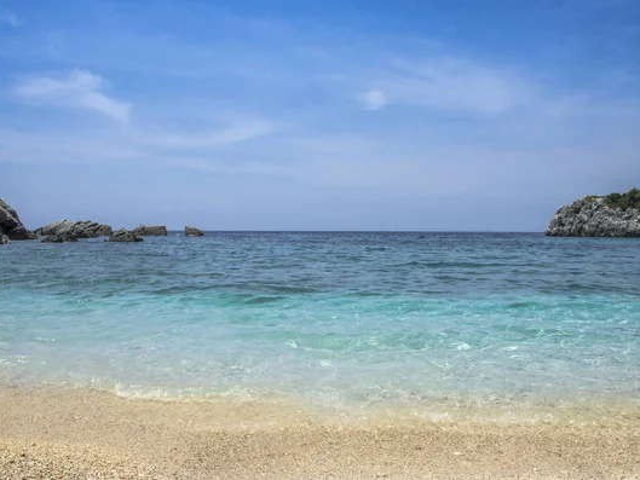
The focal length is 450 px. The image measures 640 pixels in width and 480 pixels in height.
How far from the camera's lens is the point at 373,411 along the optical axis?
5.53 metres

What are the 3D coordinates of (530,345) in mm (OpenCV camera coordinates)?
(3975, 1991, 8382)

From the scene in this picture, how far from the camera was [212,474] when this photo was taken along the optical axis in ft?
13.4

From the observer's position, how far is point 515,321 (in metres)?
10.5

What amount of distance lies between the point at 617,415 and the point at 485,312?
6.16 meters

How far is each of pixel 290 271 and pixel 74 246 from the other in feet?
123

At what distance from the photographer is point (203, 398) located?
19.8 ft

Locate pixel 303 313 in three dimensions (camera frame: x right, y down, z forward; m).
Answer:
(-0.42, 1.87, 11.45)

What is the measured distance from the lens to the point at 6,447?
4508mm

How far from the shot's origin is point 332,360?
24.6 feet

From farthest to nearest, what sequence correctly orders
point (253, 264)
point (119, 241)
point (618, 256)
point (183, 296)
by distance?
point (119, 241) > point (618, 256) > point (253, 264) > point (183, 296)

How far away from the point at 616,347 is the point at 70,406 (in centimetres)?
891

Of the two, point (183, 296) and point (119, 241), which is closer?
point (183, 296)

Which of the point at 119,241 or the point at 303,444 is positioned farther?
the point at 119,241

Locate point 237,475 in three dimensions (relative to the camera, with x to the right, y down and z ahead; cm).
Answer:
(-73, 211, 406)

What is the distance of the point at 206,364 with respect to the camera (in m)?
7.40

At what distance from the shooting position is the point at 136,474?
3996 mm

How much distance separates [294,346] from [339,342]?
868 millimetres

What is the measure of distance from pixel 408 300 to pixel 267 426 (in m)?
8.65

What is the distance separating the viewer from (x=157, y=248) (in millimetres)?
43247

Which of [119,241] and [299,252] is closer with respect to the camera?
[299,252]

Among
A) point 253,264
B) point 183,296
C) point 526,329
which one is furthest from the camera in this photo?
point 253,264

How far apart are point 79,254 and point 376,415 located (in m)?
35.6
